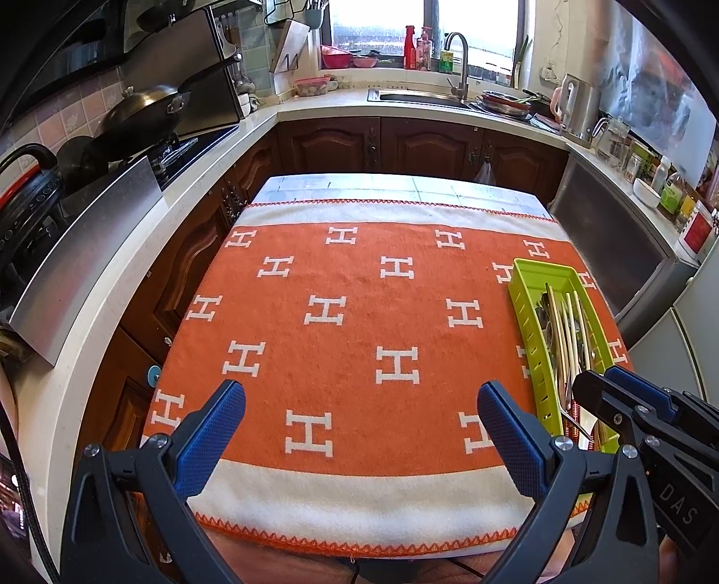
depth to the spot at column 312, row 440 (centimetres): 23.9
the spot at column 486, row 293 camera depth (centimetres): 35.2
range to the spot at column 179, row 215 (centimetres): 37.0
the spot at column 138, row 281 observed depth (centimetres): 29.3
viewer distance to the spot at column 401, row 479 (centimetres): 21.4
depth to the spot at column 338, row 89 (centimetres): 102.3
